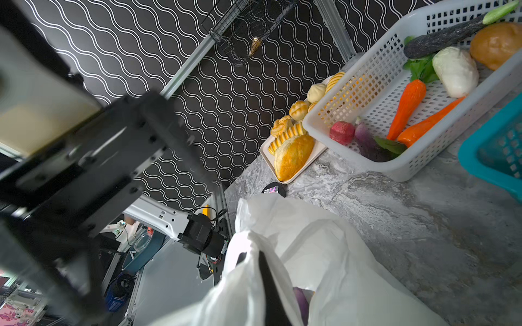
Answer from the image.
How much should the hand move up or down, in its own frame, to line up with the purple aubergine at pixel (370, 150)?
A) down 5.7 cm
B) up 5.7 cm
A) down 5.7 cm

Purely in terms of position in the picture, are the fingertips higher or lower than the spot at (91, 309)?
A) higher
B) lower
A) higher

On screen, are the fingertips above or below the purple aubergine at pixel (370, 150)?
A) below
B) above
A) below

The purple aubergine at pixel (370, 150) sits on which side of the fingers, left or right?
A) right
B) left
A) right

